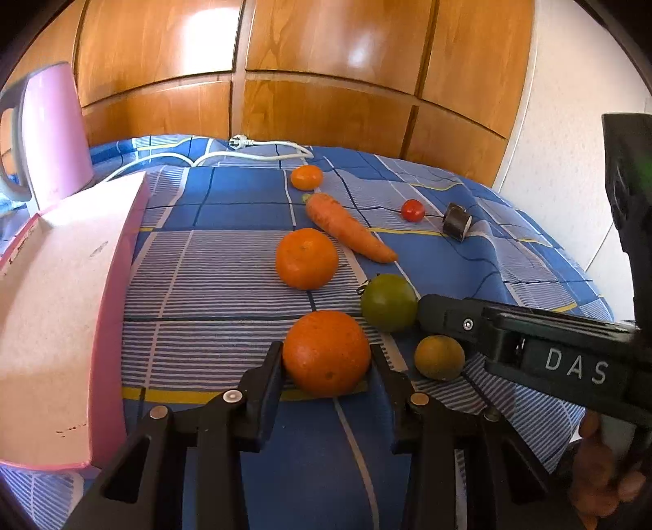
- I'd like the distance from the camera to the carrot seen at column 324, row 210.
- Approximately 218 millimetres
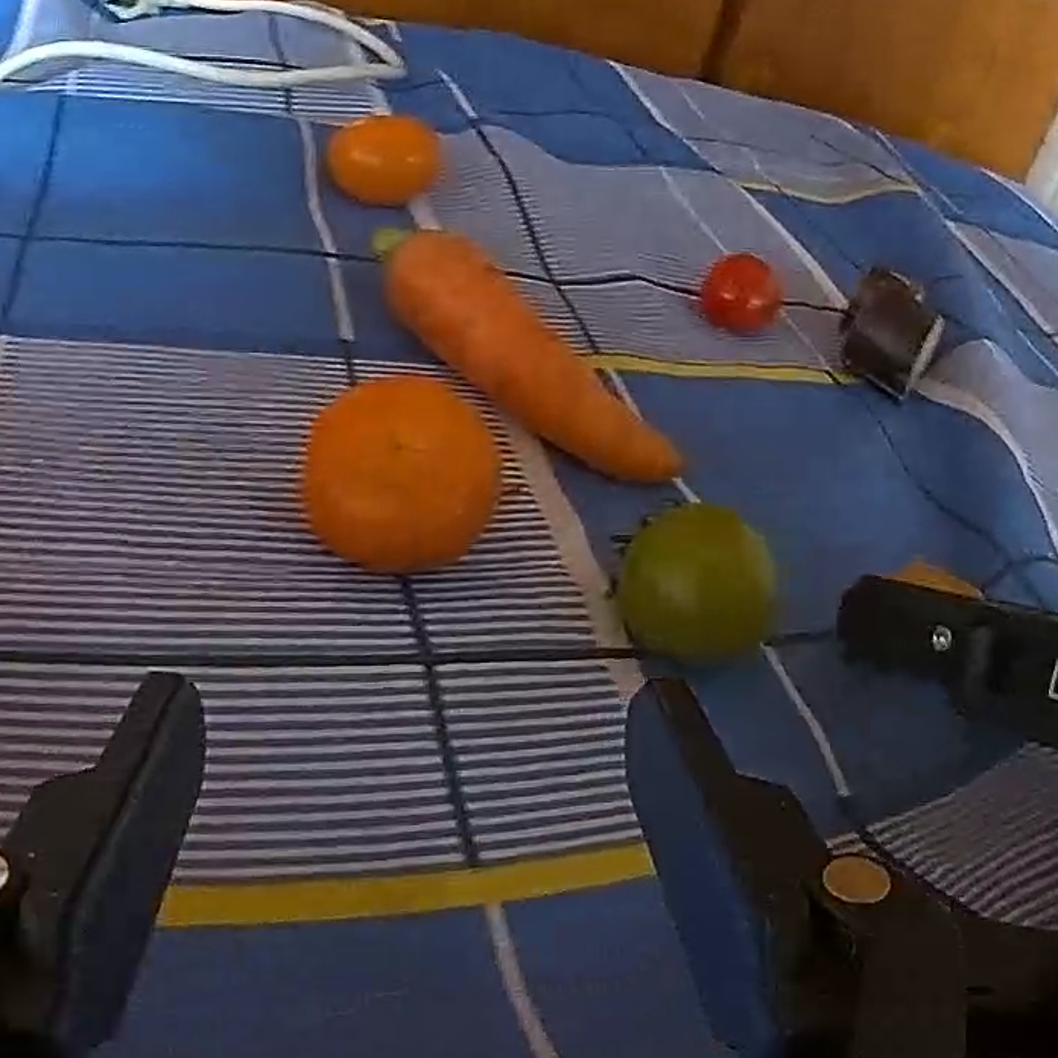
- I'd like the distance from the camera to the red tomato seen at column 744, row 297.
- Approximately 305 millimetres
